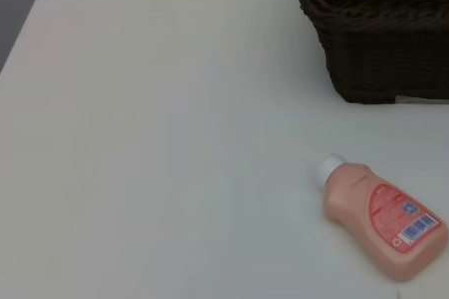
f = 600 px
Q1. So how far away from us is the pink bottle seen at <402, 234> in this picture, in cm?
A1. Roughly 41 centimeters.

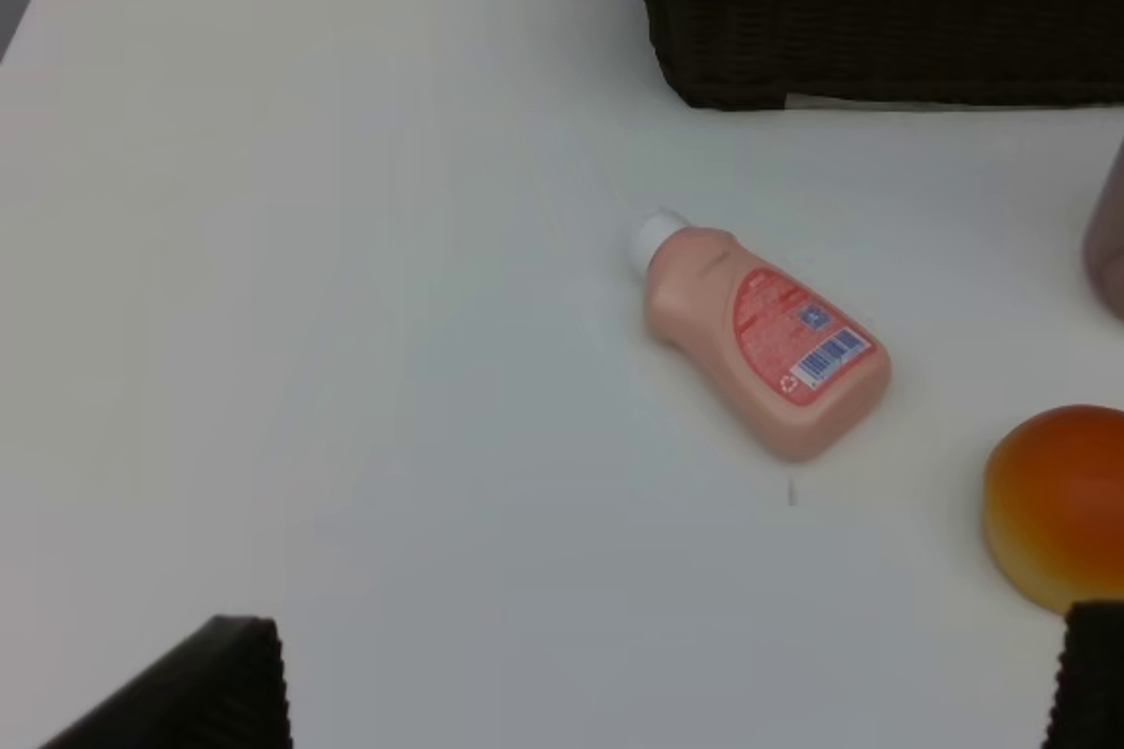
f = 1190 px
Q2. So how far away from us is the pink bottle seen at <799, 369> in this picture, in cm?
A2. Roughly 41 centimeters.

